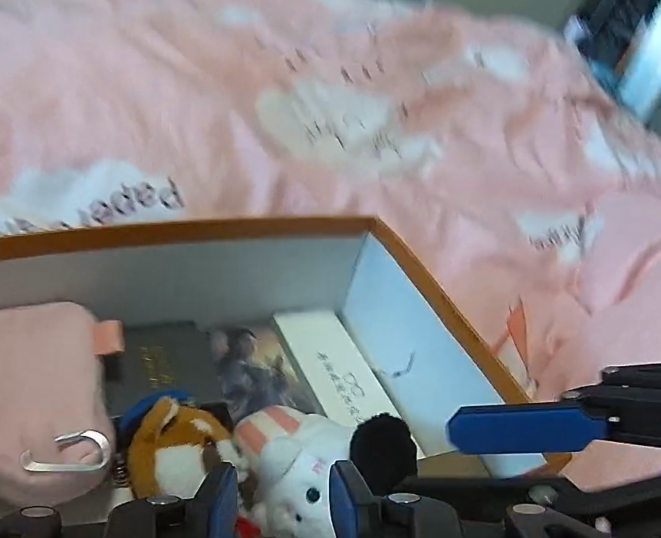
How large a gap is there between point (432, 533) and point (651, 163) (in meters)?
0.956

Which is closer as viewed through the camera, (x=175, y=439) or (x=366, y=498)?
(x=366, y=498)

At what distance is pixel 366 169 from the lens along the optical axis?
606mm

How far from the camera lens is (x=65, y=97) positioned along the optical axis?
0.445m

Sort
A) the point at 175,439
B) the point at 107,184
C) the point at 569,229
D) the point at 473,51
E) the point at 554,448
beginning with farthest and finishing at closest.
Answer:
the point at 473,51
the point at 569,229
the point at 107,184
the point at 175,439
the point at 554,448

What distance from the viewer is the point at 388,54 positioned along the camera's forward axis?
0.841 metres

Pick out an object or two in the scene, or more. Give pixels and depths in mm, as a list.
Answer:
- white book (330, 376): 381 mm
- pink pouch (24, 379): 266 mm
- white rabbit plush (296, 480): 265 mm
- orange box (161, 232): 328 mm
- pink quilt (170, 94): 478 mm
- brown fox plush (172, 448): 261 mm

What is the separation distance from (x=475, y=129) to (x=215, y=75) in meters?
0.403

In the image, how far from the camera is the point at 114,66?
48.1cm

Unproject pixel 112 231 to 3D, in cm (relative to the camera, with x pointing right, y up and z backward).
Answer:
(-12.4, 2.4, -31.1)

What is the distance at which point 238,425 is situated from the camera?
0.310 metres

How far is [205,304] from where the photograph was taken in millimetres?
379

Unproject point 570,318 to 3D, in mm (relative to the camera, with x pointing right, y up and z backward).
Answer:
(227, -41, -506)

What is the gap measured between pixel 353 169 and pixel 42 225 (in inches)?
12.74

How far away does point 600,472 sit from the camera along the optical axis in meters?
0.346

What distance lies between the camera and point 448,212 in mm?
547

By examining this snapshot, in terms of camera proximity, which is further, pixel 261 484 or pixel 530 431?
pixel 261 484

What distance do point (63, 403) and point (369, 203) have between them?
319mm
